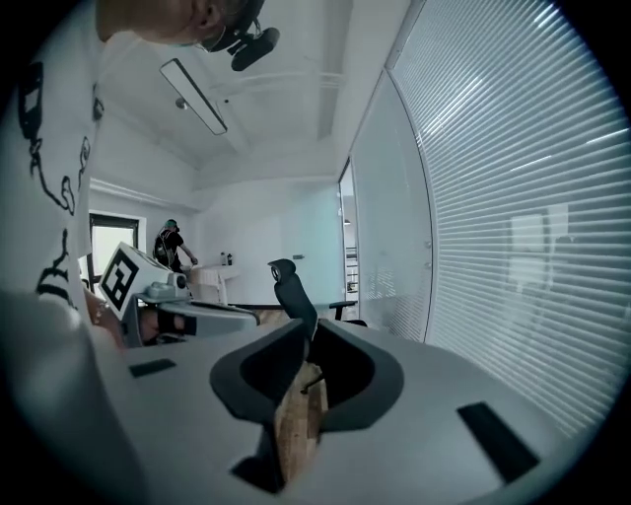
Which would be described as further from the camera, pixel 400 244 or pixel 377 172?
pixel 377 172

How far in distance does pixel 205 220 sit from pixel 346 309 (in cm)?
340.7

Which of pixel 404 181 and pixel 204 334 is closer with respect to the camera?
pixel 204 334

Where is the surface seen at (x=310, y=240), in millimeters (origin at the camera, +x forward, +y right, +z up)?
(2739, -93, 121)

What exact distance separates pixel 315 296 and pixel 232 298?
165.3 centimetres

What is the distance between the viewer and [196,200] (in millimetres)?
2710

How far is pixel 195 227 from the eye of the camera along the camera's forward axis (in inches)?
105.58

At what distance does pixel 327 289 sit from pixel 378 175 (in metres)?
2.136

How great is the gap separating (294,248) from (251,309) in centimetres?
148.3

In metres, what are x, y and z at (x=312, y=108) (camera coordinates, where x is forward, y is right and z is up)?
(2.055, -0.053, 2.412)

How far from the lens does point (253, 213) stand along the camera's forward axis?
2.732 m

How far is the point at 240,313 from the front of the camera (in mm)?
145

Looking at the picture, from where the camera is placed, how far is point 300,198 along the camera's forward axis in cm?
277.0

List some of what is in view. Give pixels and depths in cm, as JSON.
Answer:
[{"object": "office chair", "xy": [291, 280], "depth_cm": 122.9}]

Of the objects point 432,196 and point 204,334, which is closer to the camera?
point 204,334

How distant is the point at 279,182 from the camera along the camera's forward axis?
277.8 cm

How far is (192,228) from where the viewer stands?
267.7cm

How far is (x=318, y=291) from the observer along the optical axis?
270.4 centimetres
